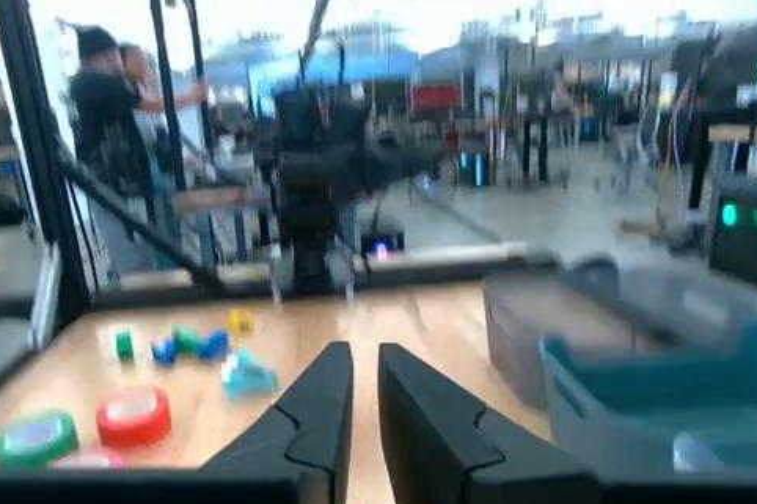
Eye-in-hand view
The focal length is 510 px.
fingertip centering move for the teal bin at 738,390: 12.2 in right, 6.3 in down
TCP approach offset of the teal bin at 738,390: 9.3 in
